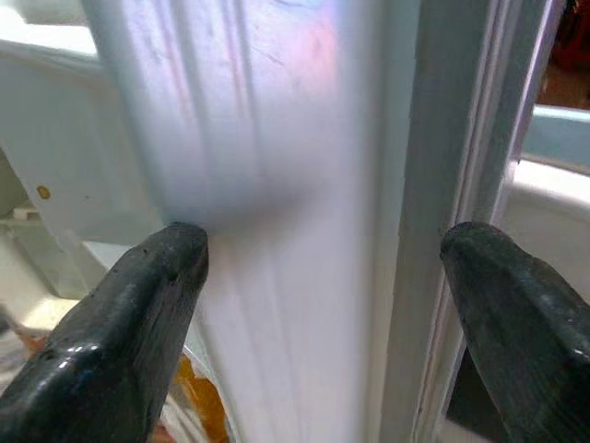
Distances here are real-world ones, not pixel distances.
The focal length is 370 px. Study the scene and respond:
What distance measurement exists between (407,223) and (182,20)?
10.1cm

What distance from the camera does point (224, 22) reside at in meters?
0.088

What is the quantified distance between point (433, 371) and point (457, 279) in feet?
0.428

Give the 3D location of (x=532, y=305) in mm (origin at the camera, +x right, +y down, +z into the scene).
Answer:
(44, 16, 66)

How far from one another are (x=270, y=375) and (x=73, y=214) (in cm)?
34.9

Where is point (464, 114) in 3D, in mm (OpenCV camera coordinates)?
(52, -31, 110)

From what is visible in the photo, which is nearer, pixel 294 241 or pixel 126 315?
pixel 126 315

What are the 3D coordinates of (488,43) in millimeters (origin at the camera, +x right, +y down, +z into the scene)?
(53, -47, 98)

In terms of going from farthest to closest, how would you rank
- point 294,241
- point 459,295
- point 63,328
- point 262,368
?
point 262,368
point 294,241
point 459,295
point 63,328

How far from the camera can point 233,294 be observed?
0.460 feet

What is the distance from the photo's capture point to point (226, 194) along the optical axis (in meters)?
0.110

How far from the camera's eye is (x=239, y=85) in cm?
9.6

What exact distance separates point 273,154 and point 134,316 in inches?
2.38

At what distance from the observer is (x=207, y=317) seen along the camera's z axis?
151mm

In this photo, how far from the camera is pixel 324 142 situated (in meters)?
0.111

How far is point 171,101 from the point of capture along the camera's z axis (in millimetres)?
97

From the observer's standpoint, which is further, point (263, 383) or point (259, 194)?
point (263, 383)

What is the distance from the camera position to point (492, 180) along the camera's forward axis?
0.126 m

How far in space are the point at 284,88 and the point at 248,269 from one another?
6.3 cm

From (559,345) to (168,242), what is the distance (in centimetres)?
7.7

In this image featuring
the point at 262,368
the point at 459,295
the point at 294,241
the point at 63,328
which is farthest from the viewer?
the point at 262,368

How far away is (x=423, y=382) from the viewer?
0.670 ft

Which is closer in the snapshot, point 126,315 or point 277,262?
point 126,315
